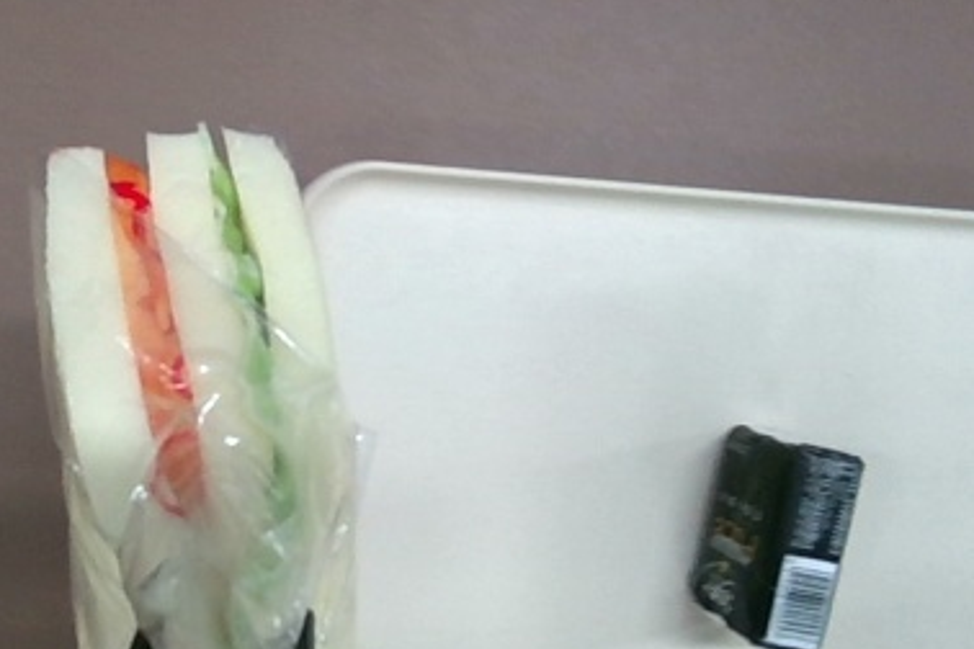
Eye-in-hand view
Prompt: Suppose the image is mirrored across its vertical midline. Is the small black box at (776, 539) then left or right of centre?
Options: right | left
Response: left

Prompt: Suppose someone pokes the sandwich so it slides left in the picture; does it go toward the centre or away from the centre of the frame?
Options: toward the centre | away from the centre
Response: away from the centre

